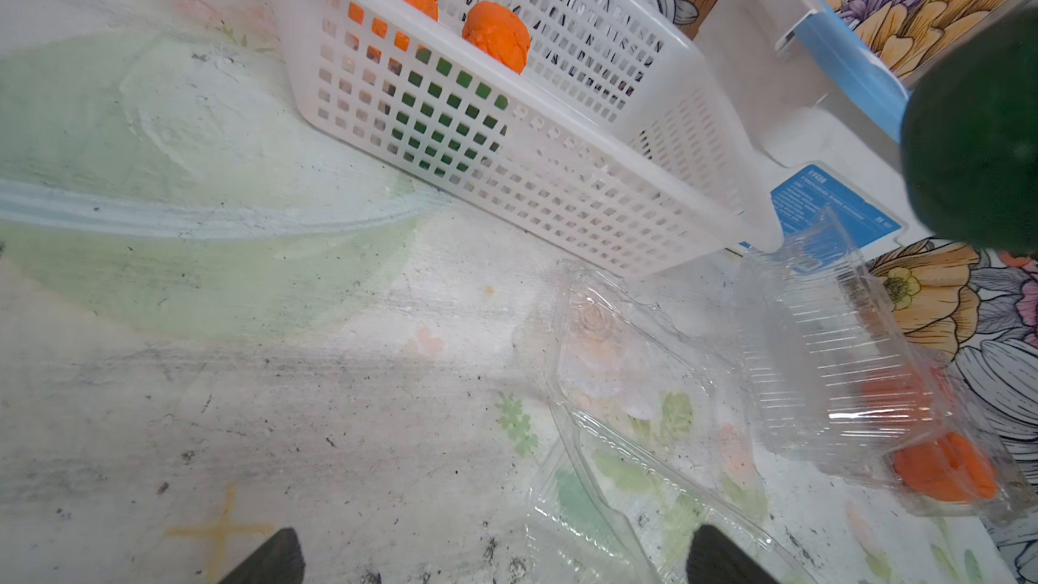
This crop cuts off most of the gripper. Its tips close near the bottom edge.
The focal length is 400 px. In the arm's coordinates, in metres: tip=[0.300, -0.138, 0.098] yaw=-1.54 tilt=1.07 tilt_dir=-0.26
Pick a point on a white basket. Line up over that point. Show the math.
White basket: pixel (515, 141)
Where the gripper would land: (396, 563)
Offset right in the image ≈ 0.023 m
Offset up in the image ≈ 0.185 m
Image right, in the arm's axes = (cos(yaw), sin(yaw)) = (cos(-1.54), sin(-1.54)) = (0.031, -1.000)
Image up, in the arm's axes = (-sin(yaw), cos(yaw)) = (1.000, 0.031)
Move = offset right × image right + offset up × image up = 0.023 × (0.031, -1.000) + 0.185 × (1.000, 0.031) = (0.186, -0.017) m
New position = tip + move = (0.300, -0.138) + (0.186, -0.017) = (0.486, -0.155) m
Distance to move = √(0.186² + (-0.017)²) = 0.187 m
Lined up already (within 0.02 m)? 0.187 ≥ 0.02, so no
